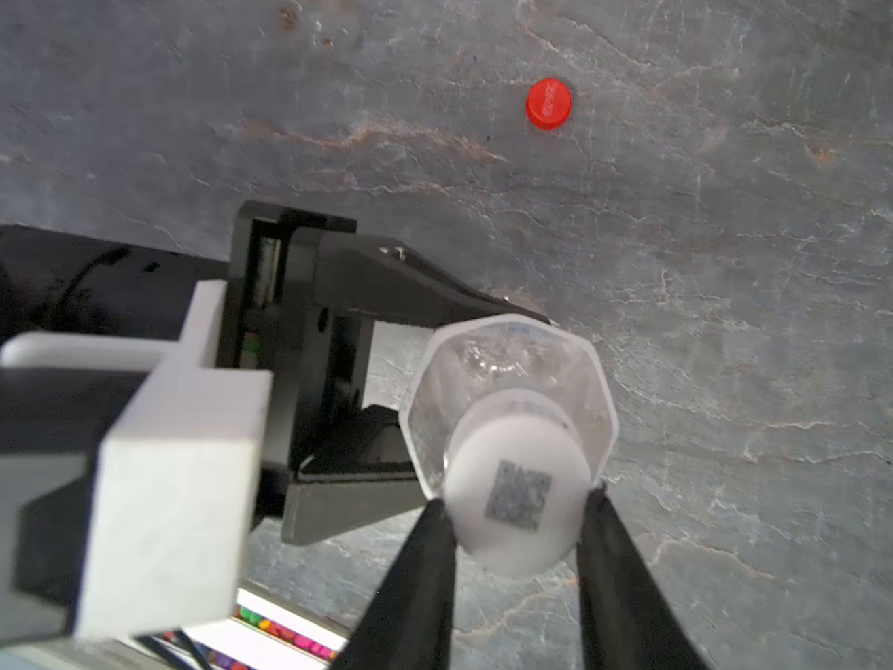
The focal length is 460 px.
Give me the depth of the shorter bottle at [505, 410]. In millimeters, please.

92

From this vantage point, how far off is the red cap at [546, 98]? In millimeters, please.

297

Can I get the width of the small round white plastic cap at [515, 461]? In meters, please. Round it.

0.03

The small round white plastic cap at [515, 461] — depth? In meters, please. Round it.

0.09

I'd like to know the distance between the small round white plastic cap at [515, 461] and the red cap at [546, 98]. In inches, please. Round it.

10

